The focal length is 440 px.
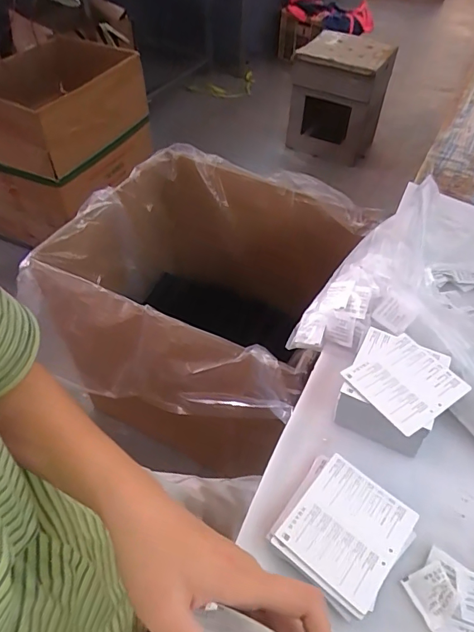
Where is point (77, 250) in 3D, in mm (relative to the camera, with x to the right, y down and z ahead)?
(-351, -144, 970)

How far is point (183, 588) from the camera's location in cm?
23.1

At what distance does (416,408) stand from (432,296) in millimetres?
139

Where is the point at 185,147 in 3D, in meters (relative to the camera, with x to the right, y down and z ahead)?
(-0.136, -0.448, 1.174)

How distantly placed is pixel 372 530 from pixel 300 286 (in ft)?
3.03

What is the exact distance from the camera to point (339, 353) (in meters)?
0.54

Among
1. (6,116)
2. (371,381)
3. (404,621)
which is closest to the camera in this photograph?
(404,621)

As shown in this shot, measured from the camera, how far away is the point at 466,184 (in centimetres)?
83.0

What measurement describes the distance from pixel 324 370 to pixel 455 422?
0.491 ft

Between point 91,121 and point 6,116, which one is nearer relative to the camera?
point 6,116

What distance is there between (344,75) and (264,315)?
1479mm

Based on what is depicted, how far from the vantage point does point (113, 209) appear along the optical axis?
103.8 centimetres

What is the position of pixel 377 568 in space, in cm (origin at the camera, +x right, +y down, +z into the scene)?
(11.8, 21.2, 36.4)

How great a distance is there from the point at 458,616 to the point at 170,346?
577mm

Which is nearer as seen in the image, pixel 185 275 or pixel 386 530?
pixel 386 530

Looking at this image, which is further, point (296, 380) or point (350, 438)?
point (296, 380)

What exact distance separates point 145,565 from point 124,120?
1.73 metres

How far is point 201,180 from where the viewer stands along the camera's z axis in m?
1.19

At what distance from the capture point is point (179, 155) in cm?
117.3

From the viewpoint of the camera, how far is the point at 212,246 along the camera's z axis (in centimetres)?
132.7

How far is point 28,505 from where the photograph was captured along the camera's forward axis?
323mm

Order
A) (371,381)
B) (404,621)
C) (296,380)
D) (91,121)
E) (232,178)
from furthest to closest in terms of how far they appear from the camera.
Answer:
(91,121) > (232,178) > (296,380) > (371,381) > (404,621)

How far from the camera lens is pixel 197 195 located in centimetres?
123.3
